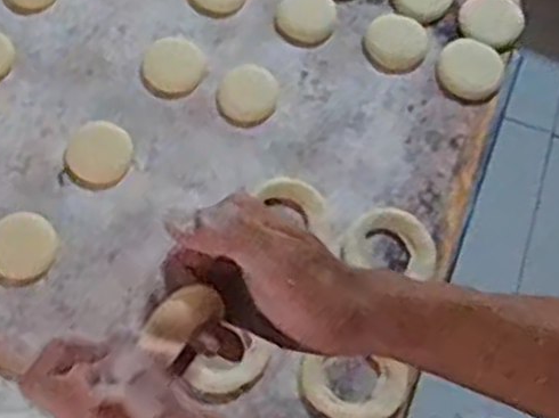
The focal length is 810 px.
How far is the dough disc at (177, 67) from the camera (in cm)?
61.3
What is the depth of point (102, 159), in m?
0.580
